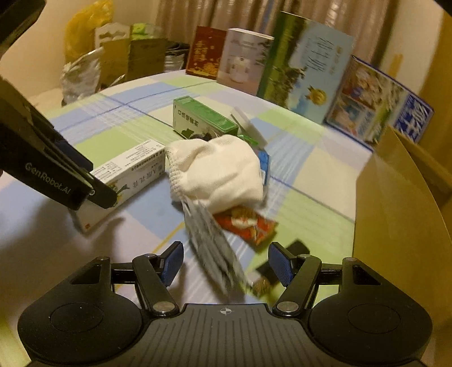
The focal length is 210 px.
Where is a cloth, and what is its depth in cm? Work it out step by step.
Location: (217, 172)
Edge pixels: (170, 180), (260, 169)
Apparent span = sqrt((260 - 170)^2 + (180 - 169)^2) = 91 px
True span: about 8.8 cm
Depth = focal length * true span / apparent span = 210 * 8.8 / 91 = 20.3 cm
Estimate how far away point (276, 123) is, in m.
0.444
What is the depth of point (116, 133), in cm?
29.9
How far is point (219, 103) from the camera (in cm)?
46.0
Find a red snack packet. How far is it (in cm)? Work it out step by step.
Location: (240, 221)
Edge pixels: (223, 211), (269, 236)
Apparent span = sqrt((269 - 223)^2 + (236 - 211)^2) = 52 px
True span: about 5.1 cm
Depth = focal length * true span / apparent span = 210 * 5.1 / 52 = 20.6 cm
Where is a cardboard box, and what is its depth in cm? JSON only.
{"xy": [138, 166], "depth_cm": 20.3}
